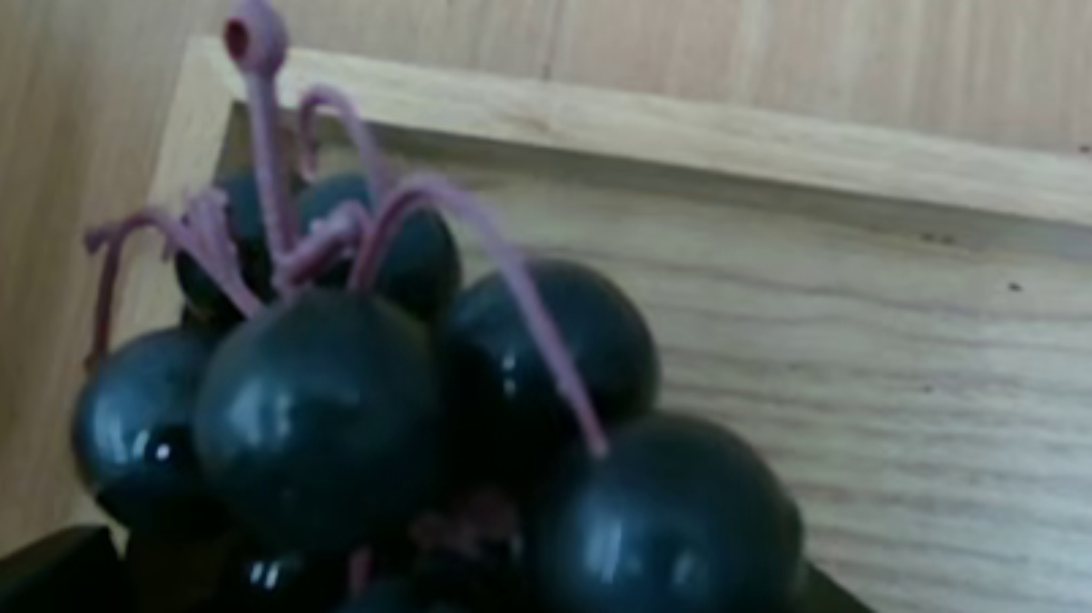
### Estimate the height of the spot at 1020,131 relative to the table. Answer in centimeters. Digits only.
0.0

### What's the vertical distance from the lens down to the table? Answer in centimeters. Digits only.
14.9

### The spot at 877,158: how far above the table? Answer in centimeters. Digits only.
2.3

